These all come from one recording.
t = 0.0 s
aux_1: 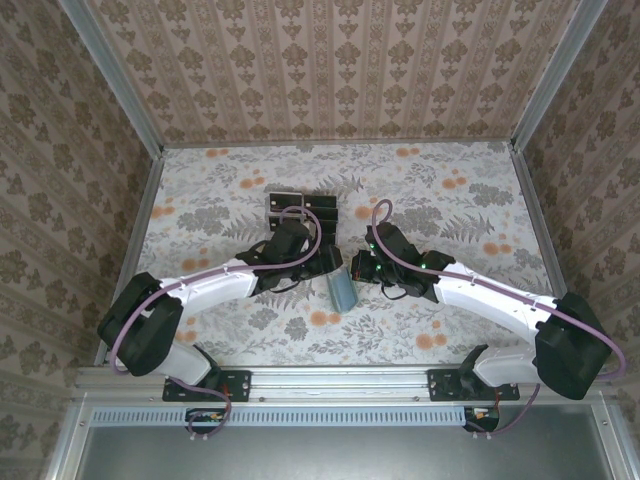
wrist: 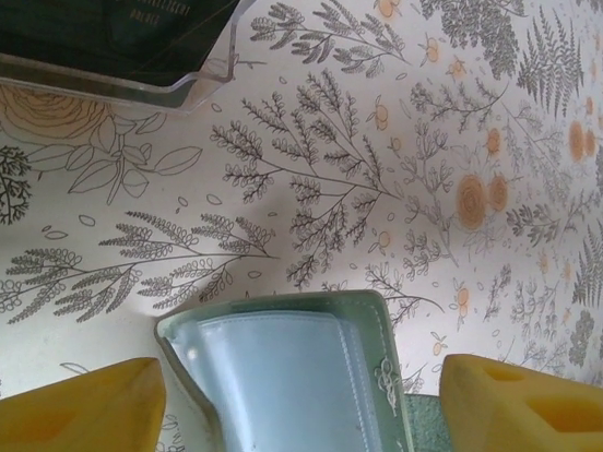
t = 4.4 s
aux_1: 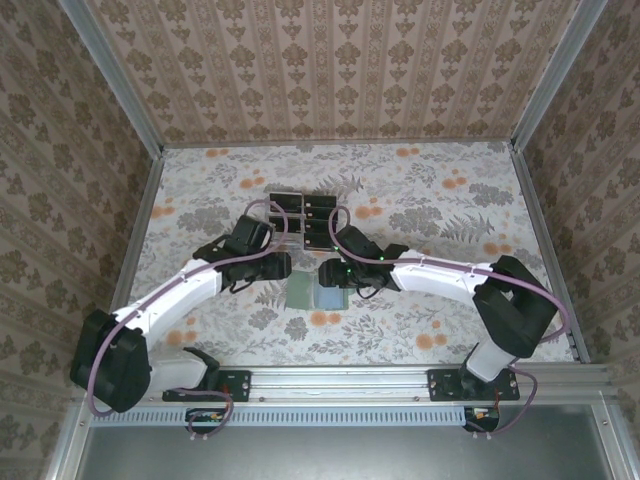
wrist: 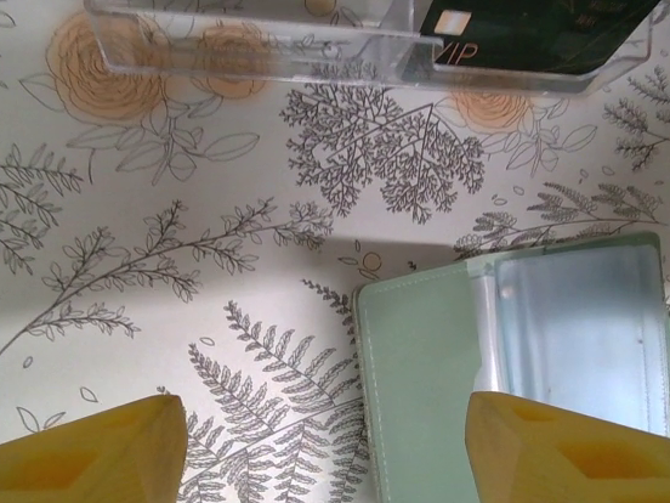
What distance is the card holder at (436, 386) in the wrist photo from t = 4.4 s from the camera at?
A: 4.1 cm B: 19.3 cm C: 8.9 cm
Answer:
B: 19.3 cm
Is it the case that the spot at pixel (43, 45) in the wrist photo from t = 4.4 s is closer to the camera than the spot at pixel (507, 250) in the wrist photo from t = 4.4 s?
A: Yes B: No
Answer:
A: Yes
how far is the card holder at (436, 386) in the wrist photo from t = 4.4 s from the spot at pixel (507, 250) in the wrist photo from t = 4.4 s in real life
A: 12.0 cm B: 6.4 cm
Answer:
B: 6.4 cm
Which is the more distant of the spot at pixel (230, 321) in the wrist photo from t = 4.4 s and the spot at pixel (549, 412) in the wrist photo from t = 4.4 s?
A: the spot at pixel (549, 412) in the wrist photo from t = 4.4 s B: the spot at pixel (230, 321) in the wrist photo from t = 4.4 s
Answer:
B: the spot at pixel (230, 321) in the wrist photo from t = 4.4 s
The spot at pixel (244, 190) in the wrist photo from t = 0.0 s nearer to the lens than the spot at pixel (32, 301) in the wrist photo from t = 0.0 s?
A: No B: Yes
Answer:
A: No
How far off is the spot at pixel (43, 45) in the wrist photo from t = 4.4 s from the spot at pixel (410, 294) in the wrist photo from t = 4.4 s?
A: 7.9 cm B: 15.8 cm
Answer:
B: 15.8 cm
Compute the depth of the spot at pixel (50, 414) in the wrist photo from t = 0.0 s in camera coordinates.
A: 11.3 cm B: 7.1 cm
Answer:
B: 7.1 cm
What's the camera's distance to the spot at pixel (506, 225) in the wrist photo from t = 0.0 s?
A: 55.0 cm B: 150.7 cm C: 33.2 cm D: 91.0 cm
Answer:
C: 33.2 cm
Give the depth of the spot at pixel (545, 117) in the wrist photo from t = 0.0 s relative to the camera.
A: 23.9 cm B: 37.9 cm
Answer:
B: 37.9 cm
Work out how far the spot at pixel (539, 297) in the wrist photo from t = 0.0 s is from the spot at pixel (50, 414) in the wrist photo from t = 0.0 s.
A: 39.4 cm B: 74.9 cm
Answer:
A: 39.4 cm
